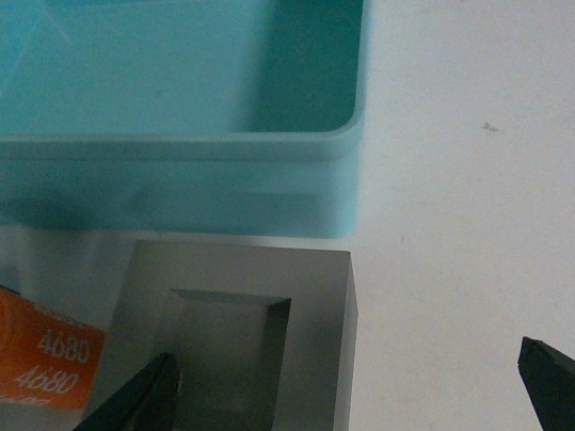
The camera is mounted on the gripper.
Query: Robot, how far forward along the tool axis is the blue box @ (206, 116) from your fingertips (centimetres)?
Result: 23.5 centimetres.
Query: State whether the orange cylinder @ (21, 352) appears left or right of the gripper.
Result: Left.
Query: Looking at the gripper, is the blue box @ (206, 116) off to its left or its right?
Result: Left.
Query: How much does the wrist need to advance for the fingertips to be even with the orange cylinder @ (21, 352) (centimetres)?
Result: 5.7 centimetres.
